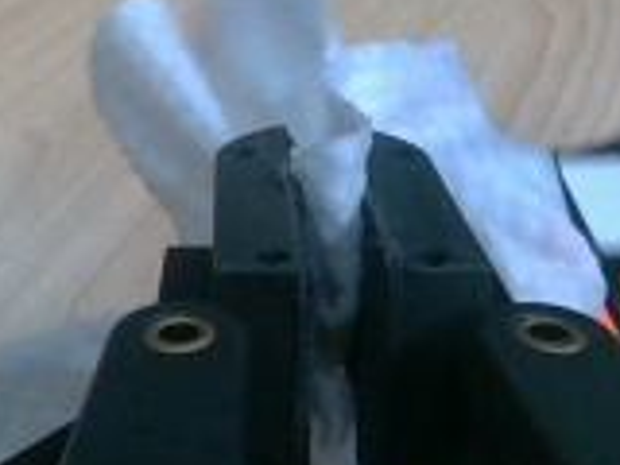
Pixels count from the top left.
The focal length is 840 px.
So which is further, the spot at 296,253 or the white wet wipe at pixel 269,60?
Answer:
white wet wipe at pixel 269,60
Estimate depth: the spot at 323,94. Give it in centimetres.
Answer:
10.9
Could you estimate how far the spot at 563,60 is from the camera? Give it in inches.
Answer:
14.1
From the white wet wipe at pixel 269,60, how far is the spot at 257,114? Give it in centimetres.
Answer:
0.8
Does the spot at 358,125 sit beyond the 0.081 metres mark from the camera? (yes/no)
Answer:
Yes
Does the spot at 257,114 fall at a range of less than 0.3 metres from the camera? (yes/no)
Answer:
Yes
